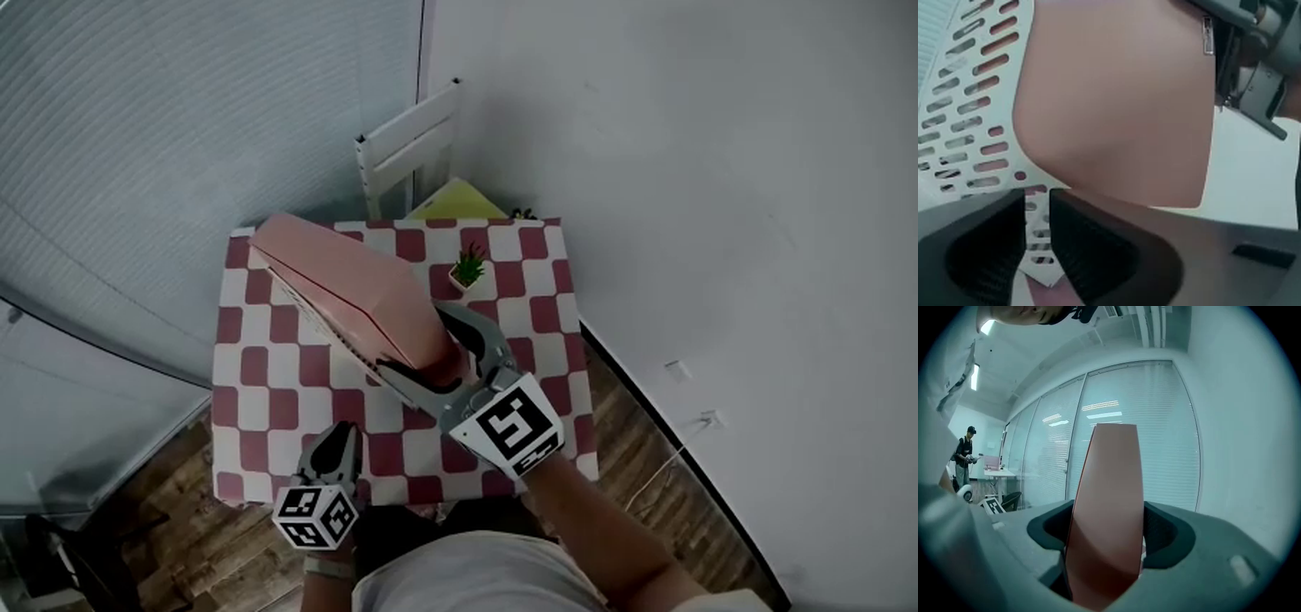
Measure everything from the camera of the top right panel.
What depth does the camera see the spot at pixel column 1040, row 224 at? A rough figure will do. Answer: 21cm.
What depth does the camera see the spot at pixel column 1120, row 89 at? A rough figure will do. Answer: 18cm.
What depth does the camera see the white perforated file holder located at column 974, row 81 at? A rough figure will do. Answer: 18cm.
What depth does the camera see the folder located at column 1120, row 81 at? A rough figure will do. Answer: 18cm.
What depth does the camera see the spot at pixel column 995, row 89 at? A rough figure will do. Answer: 18cm.
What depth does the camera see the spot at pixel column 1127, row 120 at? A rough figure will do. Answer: 19cm.
